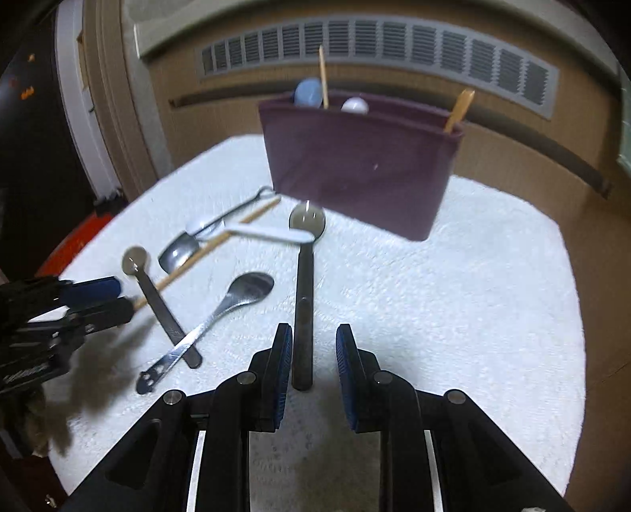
How distant is the white cloth located at (474, 297) from the purple holder located at (357, 165)?
A: 22.9 cm
B: 14.2 cm
B
How distant is the dark-handled spoon located at (303, 304) from the point at (176, 381)?
A: 4.8 cm
B: 10.3 cm
B
How distant is the point at (130, 367) from the point at (333, 177)?
A: 33.6 cm
B: 23.0 cm
B
